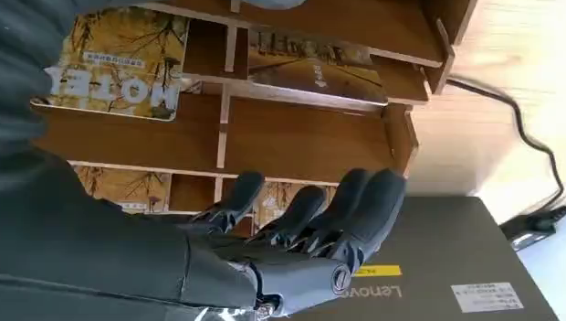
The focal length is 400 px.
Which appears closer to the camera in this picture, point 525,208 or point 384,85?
point 384,85

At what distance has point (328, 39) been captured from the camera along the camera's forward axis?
0.171 metres

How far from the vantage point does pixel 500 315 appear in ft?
1.154

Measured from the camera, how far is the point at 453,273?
0.384m

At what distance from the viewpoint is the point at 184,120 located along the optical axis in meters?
0.218

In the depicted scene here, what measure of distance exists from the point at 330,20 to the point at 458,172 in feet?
1.060

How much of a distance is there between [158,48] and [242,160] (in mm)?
68

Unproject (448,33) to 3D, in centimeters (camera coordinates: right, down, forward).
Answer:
(7.8, -6.0, 18.0)

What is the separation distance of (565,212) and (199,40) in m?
0.548

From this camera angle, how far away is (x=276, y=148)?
0.217 metres

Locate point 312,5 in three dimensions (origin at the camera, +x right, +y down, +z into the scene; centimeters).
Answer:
(1.4, -7.2, 18.2)

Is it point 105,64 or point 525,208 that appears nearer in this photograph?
point 105,64

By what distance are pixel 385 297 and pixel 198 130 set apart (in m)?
0.250

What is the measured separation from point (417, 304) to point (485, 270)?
3.59 inches

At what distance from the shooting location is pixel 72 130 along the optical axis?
202 millimetres

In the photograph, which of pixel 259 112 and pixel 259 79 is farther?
pixel 259 112

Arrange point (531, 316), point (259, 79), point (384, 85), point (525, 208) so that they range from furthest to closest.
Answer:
1. point (525, 208)
2. point (531, 316)
3. point (384, 85)
4. point (259, 79)

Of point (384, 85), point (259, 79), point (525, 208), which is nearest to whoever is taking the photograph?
point (259, 79)

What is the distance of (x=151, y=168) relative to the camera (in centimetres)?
19.9

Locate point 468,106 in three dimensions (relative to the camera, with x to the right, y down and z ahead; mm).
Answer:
(162, -47, 331)

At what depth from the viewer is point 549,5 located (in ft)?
0.798

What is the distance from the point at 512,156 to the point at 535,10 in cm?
20.6

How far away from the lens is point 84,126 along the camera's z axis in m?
0.204
